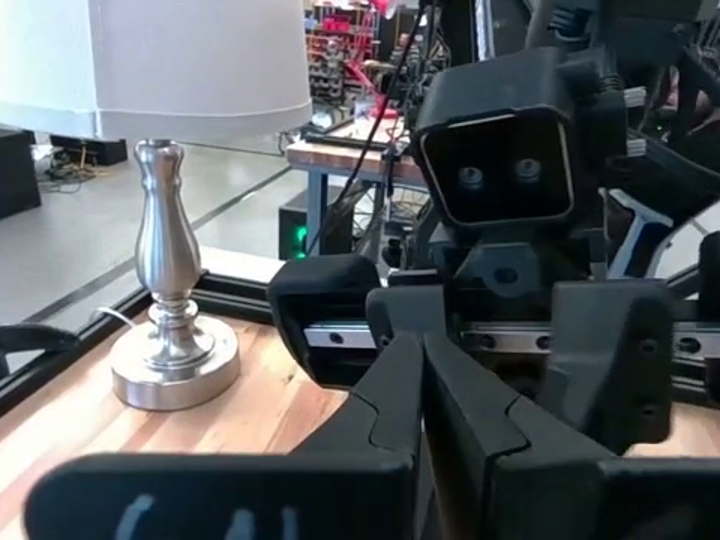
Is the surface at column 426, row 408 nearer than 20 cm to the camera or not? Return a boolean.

true

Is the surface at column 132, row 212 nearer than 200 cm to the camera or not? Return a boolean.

false

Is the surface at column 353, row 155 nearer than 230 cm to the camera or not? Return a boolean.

true

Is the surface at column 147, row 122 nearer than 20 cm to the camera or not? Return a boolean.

false

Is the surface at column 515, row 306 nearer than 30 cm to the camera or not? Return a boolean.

true

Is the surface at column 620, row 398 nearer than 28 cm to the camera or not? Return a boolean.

true

